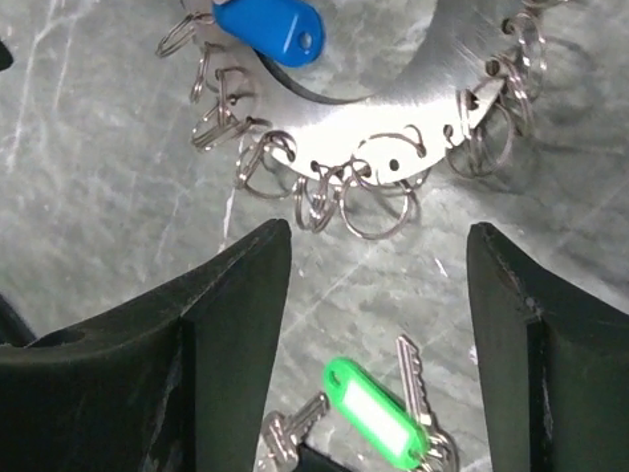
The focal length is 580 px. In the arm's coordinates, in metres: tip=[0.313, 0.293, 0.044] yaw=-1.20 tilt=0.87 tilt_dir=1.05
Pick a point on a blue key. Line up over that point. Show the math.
Blue key: pixel (267, 16)
Where the gripper would land: (443, 203)
Offset right in the image ≈ -0.063 m
Offset up in the image ≈ 0.055 m
Image right, in the arm's axes = (cos(yaw), sin(yaw)) = (cos(-1.20), sin(-1.20)) = (0.362, -0.932)
Image up, in the arm's axes = (-sin(yaw), cos(yaw)) = (0.932, 0.362)
Move = offset right · image right + offset up · image up = -0.063 · (0.362, -0.932) + 0.055 · (0.932, 0.362) = (0.028, 0.079) m
Target = tip + move = (0.313, 0.293) + (0.028, 0.079) = (0.341, 0.372) m
Distance to move = √(0.028² + 0.079²) = 0.084 m
Lined up before moving (within 0.02 m)? 0.084 ≥ 0.02, so no
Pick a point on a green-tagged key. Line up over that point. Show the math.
Green-tagged key: pixel (364, 402)
Where the gripper would land: (443, 203)
Offset right in the image ≈ -0.032 m
Offset up in the image ≈ -0.082 m
Image right, in the arm's axes = (cos(yaw), sin(yaw)) = (cos(-1.20), sin(-1.20)) = (0.362, -0.932)
Image up, in the arm's axes = (-sin(yaw), cos(yaw)) = (0.932, 0.362)
Move = offset right · image right + offset up · image up = -0.032 · (0.362, -0.932) + (-0.082) · (0.932, 0.362) = (-0.088, 0.000) m
Target = tip + move = (0.313, 0.293) + (-0.088, 0.000) = (0.225, 0.293) m
Distance to move = √((-0.088)² + 0.000²) = 0.088 m
Lined up before moving (within 0.02 m)? 0.088 ≥ 0.02, so no
